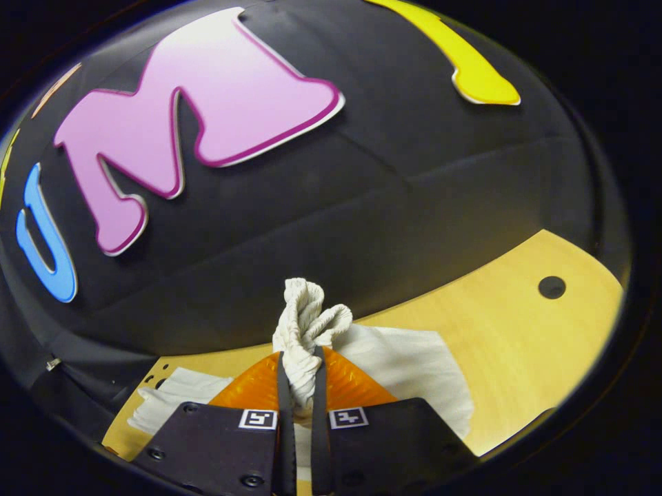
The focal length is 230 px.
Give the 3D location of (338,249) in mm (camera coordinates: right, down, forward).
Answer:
(10, 1, 263)

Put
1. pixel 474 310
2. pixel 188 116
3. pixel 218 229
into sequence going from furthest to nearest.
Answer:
pixel 474 310 → pixel 218 229 → pixel 188 116

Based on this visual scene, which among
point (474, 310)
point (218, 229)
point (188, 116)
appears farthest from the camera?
point (474, 310)

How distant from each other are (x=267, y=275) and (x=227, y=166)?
0.518 ft

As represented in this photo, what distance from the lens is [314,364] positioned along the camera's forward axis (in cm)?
10.4

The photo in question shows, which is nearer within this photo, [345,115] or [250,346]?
[345,115]

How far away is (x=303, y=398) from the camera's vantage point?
88 mm

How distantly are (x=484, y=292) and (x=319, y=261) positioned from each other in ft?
0.894

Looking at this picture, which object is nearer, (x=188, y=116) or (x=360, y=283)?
(x=188, y=116)

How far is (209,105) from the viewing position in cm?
15.1

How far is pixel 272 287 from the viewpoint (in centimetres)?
28.5

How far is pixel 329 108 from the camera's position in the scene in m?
0.175

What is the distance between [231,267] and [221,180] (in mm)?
124

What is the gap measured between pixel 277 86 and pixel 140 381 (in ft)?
2.866

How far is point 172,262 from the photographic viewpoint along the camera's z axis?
0.235 meters

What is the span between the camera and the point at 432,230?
0.874 feet

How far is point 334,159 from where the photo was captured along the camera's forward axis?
0.672ft

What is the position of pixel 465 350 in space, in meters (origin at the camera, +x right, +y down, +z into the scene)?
(0.181, 0.147, 0.219)

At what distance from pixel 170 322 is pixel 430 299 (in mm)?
478

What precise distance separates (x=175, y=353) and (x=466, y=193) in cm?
73.2

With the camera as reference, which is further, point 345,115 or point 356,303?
point 356,303

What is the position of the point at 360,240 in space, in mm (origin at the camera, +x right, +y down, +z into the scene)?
(35, -11, 260)

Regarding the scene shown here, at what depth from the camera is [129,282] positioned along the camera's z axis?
0.241 meters
